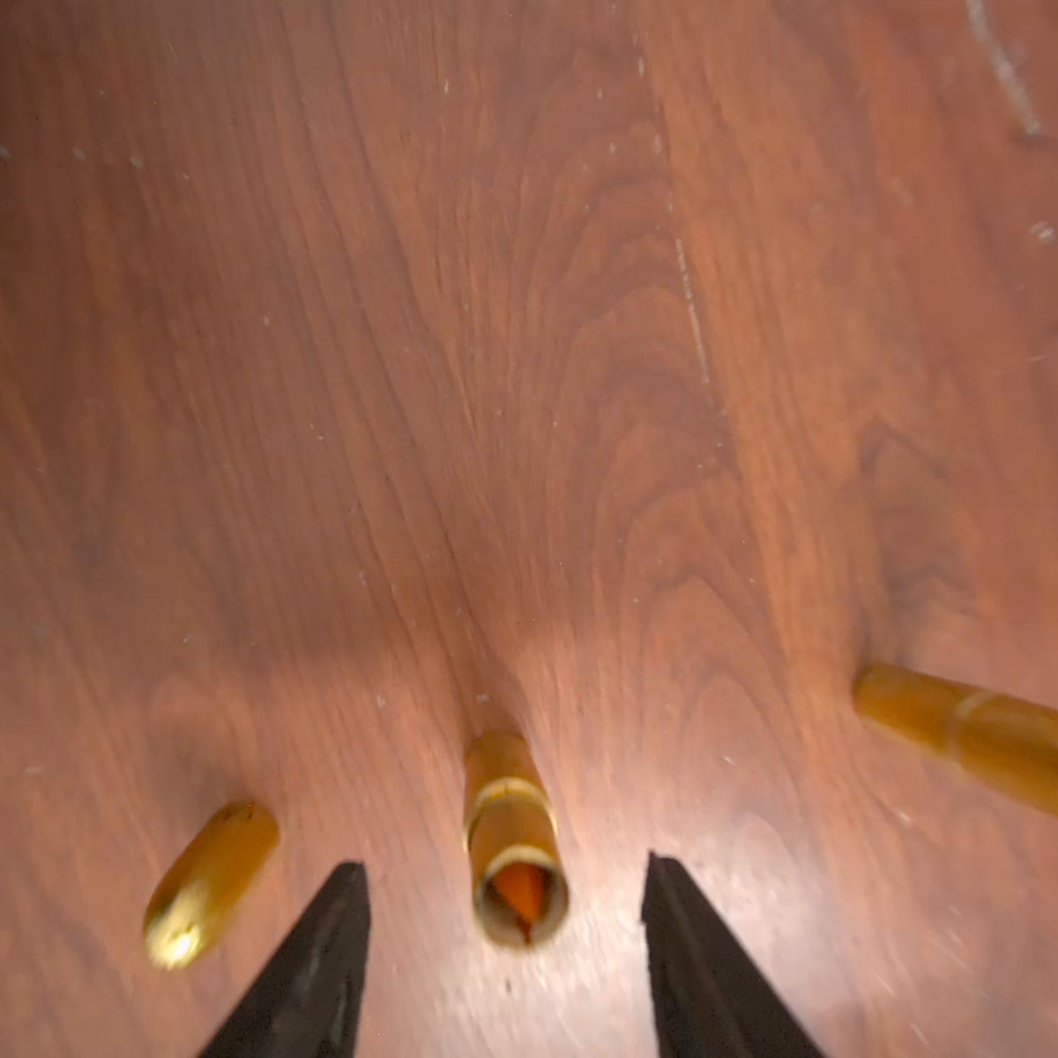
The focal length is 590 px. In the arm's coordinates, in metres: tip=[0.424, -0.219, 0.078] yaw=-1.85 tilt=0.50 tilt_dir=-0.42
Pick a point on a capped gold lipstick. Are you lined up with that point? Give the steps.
Capped gold lipstick: pixel (1046, 771)
Spot straight below the gripper: (509, 849)
Gap right in the image ≈ 0.107 m
Gap up in the image ≈ 0.009 m
Image right, in the arm's axes = (cos(yaw), sin(yaw)) = (cos(-1.85), sin(-1.85)) = (-0.276, -0.961)
Image up, in the arm's axes = (-sin(yaw), cos(yaw)) = (0.961, -0.276)
Move = gap right × image right + gap up × image up = 0.107 × (-0.276, -0.961) + 0.009 × (0.961, -0.276) = (-0.021, -0.105) m
New position = tip + move = (0.424, -0.219) + (-0.021, -0.105) = (0.403, -0.324) m
Length of the move = √((-0.021)² + (-0.105)²) = 0.107 m
Lined up (within 0.02 m)? 0.107 ≥ 0.02, so no
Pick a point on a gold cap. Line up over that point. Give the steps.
Gold cap: pixel (212, 885)
Spot straight below the gripper: (509, 849)
Gap right in the image ≈ -0.062 m
Gap up in the image ≈ -0.017 m
Image right, in the arm's axes = (cos(yaw), sin(yaw)) = (cos(-1.85), sin(-1.85)) = (-0.276, -0.961)
Image up, in the arm's axes = (-sin(yaw), cos(yaw)) = (0.961, -0.276)
Move = gap right × image right + gap up × image up = -0.062 × (-0.276, -0.961) + (-0.017) × (0.961, -0.276) = (0.001, 0.064) m
New position = tip + move = (0.424, -0.219) + (0.001, 0.064) = (0.425, -0.155) m
Length of the move = √(0.001² + 0.064²) = 0.064 m
Lined up already (within 0.02 m)? 0.064 ≥ 0.02, so no
